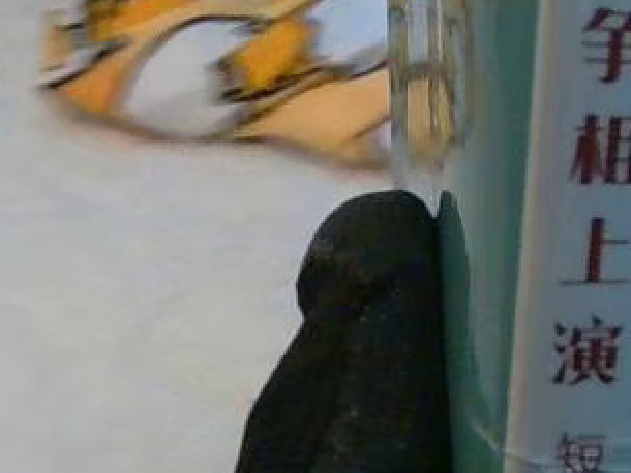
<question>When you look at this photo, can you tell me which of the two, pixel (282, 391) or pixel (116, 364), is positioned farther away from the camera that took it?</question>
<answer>pixel (116, 364)</answer>
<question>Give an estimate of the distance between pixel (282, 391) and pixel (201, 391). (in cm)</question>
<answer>32.4 cm</answer>
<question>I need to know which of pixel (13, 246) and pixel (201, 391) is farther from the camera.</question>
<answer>pixel (13, 246)</answer>
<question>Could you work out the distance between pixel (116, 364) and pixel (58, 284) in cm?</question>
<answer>7.7 cm</answer>
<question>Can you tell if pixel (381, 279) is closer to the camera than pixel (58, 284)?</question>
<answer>yes</answer>
